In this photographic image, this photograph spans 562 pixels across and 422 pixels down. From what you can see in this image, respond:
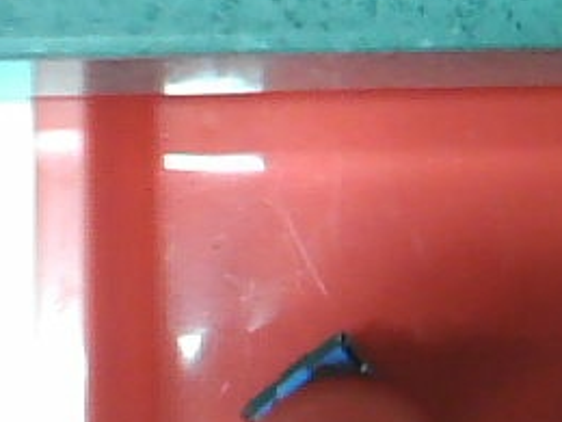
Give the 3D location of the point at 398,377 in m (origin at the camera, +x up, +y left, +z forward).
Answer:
(-0.040, -0.029, 0.269)

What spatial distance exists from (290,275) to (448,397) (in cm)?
4.8

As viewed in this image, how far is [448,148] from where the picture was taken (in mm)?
270

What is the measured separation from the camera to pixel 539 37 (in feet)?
0.583

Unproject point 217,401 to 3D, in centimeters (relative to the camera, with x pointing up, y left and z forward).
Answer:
(-4.6, 1.6, 27.0)

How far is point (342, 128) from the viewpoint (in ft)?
0.888

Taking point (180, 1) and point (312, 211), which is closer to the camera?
point (180, 1)

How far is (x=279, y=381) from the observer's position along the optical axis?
268 mm

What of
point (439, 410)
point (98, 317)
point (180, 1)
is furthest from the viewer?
point (439, 410)

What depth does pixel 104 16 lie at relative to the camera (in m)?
0.180

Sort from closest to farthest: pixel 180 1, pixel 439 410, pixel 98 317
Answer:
pixel 180 1
pixel 98 317
pixel 439 410

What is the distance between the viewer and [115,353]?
0.252 metres

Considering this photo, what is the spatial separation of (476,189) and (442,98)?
0.97 inches

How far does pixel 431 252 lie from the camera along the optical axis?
270 millimetres

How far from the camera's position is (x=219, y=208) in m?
0.271

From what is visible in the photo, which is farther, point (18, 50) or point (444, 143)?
point (444, 143)

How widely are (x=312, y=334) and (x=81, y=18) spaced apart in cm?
11.8

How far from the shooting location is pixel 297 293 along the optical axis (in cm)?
27.0

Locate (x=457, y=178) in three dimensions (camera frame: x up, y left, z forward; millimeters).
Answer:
(8, -45, 270)

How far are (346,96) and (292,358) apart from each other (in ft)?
0.219

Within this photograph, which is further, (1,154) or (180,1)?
(1,154)

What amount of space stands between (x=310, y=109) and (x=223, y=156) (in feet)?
0.083

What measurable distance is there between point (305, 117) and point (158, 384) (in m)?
0.075
